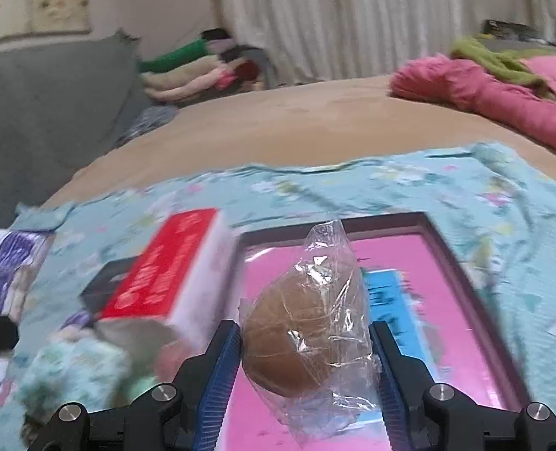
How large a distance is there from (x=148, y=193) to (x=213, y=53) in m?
1.54

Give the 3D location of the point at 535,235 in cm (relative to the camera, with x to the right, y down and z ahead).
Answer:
(30.8, 0.8, 31.1)

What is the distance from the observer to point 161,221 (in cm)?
55.6

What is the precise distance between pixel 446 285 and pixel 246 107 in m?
1.23

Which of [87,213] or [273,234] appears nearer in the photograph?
[273,234]

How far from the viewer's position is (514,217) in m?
0.35

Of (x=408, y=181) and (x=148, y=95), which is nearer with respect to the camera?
(x=408, y=181)

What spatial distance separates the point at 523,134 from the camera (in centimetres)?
63.2

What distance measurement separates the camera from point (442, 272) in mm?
308

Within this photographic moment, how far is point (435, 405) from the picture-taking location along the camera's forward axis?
66mm

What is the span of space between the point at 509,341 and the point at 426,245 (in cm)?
15.6

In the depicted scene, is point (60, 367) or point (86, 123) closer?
point (60, 367)

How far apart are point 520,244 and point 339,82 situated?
1.48 m

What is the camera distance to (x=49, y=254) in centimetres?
54.1

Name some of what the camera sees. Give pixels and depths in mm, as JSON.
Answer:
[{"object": "dark-framed tray", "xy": [474, 300], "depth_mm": 241}]

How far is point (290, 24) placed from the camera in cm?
242.9

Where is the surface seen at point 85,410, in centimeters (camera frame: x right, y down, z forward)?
(-5.2, 4.7, 6.6)

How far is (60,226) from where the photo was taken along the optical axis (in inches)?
25.33
